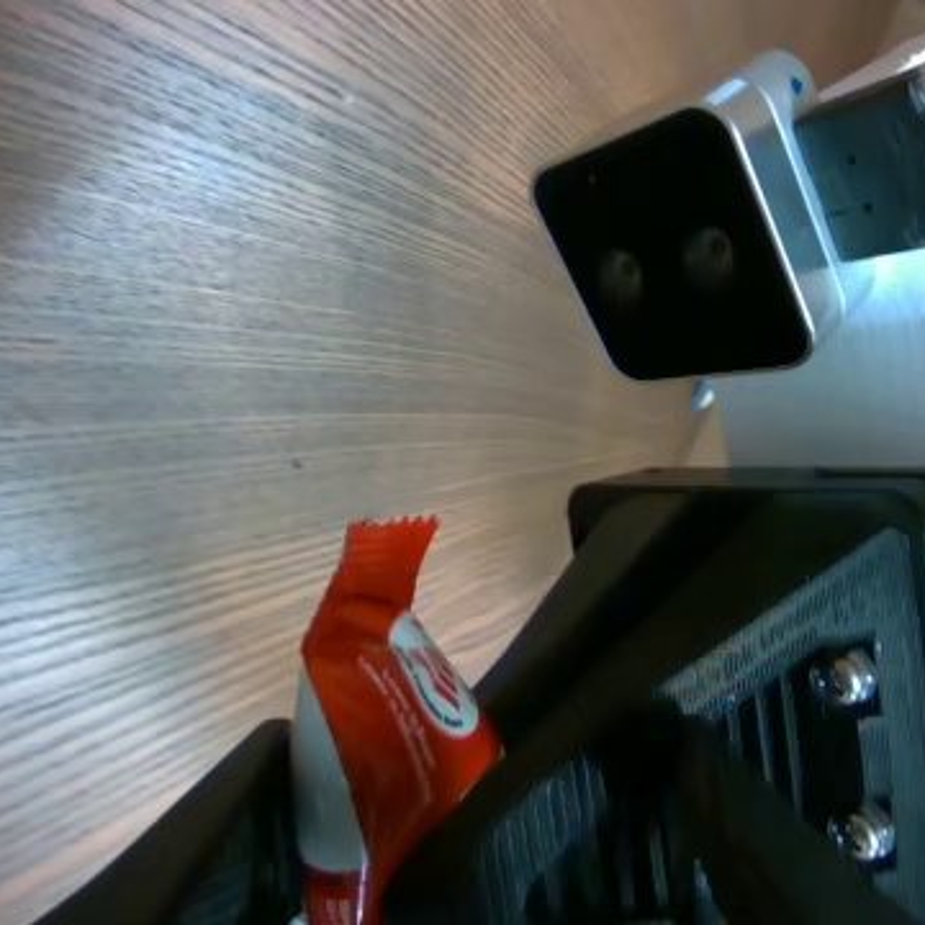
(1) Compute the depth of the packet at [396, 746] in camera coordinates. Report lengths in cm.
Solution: 8.3cm
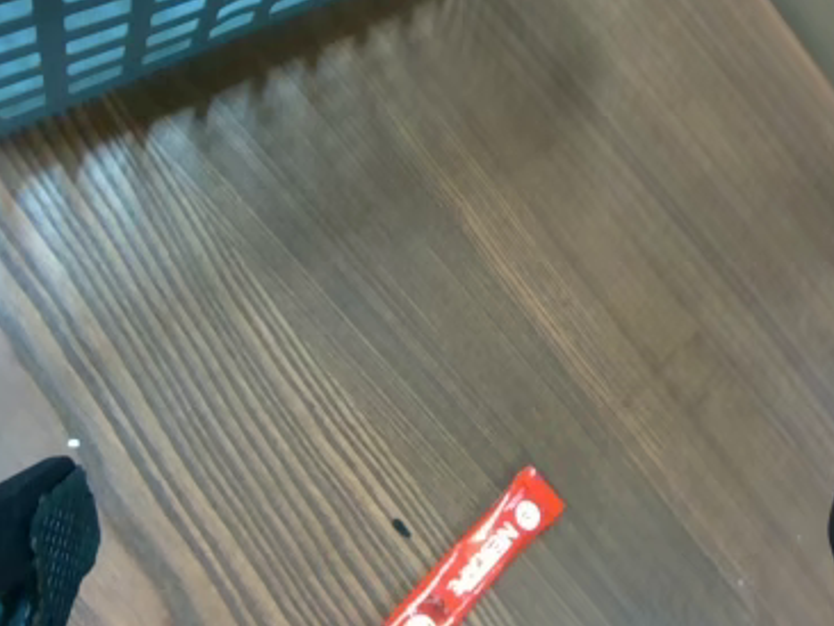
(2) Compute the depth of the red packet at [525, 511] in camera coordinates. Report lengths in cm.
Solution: 41.7cm
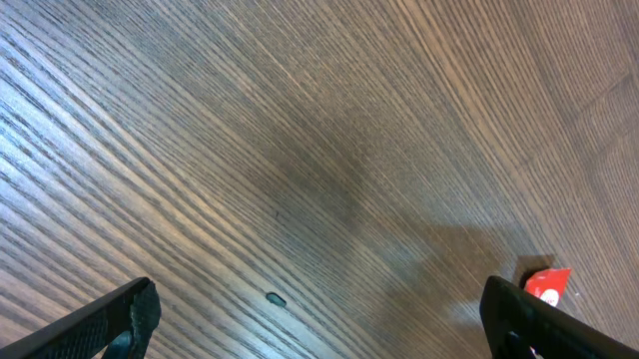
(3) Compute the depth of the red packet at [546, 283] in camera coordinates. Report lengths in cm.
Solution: 22.5cm
